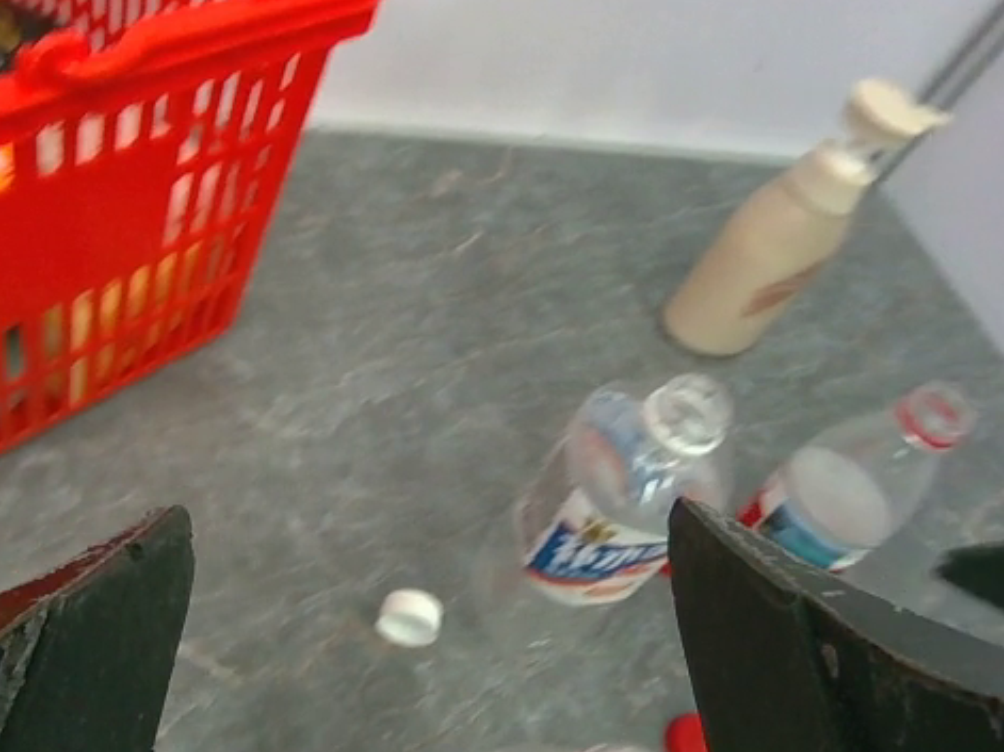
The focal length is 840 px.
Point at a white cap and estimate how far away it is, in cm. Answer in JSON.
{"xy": [412, 616], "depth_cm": 41.5}
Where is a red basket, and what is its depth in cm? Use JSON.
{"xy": [67, 56], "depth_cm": 24.3}
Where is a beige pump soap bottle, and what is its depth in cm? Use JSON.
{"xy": [785, 229], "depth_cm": 52.7}
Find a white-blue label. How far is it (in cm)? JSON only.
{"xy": [591, 550], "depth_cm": 34.4}
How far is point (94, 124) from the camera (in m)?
0.29
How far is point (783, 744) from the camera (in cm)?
10.1
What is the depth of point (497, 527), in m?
0.49
